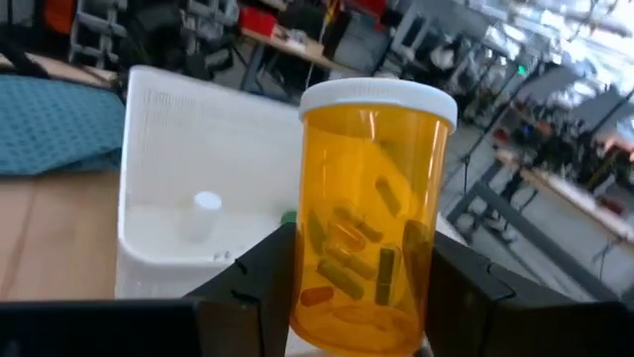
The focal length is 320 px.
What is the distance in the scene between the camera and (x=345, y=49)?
245.3 centimetres

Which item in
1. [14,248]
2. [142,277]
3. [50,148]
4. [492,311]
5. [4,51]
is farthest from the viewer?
[4,51]

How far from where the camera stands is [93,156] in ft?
1.63

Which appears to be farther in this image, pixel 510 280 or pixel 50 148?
pixel 50 148

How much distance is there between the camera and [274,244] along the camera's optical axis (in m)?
0.08

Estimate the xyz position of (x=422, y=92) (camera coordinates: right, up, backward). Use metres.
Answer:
(0.027, 0.022, -0.081)

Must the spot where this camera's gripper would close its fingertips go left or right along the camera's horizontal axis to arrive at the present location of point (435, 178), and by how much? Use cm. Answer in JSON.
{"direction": "right", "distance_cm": 2.1}

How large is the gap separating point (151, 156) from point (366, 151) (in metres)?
0.42

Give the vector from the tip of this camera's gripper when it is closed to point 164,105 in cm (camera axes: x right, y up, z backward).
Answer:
(-20.2, 11.2, -28.9)

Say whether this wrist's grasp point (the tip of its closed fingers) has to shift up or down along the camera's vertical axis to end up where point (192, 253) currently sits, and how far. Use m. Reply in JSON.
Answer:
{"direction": "down", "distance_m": 0.088}

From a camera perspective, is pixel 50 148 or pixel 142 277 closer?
pixel 142 277

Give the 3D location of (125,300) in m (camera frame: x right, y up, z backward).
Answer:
(-0.021, -0.013, -0.035)

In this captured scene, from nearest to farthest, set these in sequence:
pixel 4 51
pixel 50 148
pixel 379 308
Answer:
pixel 379 308 < pixel 50 148 < pixel 4 51

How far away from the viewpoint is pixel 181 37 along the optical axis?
46.2 cm

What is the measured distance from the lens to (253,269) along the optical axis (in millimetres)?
70

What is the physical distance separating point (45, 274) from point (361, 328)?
0.42 m

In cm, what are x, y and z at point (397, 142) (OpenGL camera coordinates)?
(2.0, 1.0, -8.1)

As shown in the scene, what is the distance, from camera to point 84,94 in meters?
0.52

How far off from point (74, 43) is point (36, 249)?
7.171ft

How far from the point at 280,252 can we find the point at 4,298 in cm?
40.5

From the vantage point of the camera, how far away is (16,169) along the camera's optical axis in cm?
41.9

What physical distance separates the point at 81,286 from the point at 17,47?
0.45 meters

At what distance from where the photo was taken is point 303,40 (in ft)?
8.31

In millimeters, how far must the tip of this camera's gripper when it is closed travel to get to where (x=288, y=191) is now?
475

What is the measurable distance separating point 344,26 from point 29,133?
89.06 inches

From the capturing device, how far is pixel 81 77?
673mm

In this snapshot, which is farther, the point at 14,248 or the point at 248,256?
the point at 14,248
